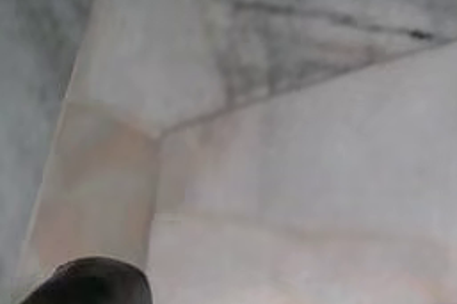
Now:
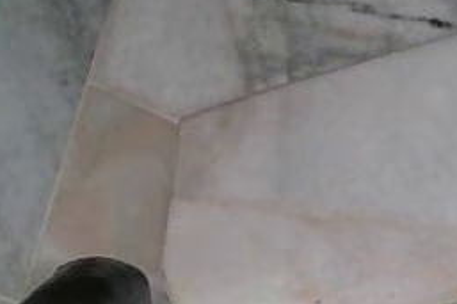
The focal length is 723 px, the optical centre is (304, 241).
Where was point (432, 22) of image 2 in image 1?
[413, 33]
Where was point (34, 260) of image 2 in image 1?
[18, 276]
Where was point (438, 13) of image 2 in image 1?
[418, 24]
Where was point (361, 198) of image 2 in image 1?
[344, 211]
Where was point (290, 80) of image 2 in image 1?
[272, 93]
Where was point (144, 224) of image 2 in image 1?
[127, 239]
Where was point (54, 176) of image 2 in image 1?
[35, 192]
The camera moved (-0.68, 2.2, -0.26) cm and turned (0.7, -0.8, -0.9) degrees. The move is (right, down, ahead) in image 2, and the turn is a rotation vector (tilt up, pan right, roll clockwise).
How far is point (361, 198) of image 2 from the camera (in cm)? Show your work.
Same point in image 1: (344, 211)
Lens distortion: small
Without the rotation = (344, 211) rotated by (-0.7, 0.8, 0.9) degrees = (355, 221)
Shift in y = 221 - 198 = 23 px
Pixels from centre = 221 - 241 = -20 px
Depth = (focal length × move down - pixels from centre × move ahead) / shift = (723 × 2.2 - (-20) × (-0.26)) / 23 = (1590.6 - 5.2) / 23 = 1585.4 / 23 = 68.9 cm
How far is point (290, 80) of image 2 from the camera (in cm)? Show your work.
Same point in image 1: (272, 93)
Lens distortion: small
Without the rotation = (272, 93) rotated by (-0.7, 0.8, 0.9) degrees = (284, 102)
Shift in y = 102 - 80 = 22 px
Pixels from centre = 102 - 241 = -139 px
Depth = (focal length × move down - pixels from centre × move ahead) / shift = (723 × 2.2 - (-139) × (-0.26)) / 22 = (1590.6 - 36.14) / 22 = 1554.46 / 22 = 70.7 cm
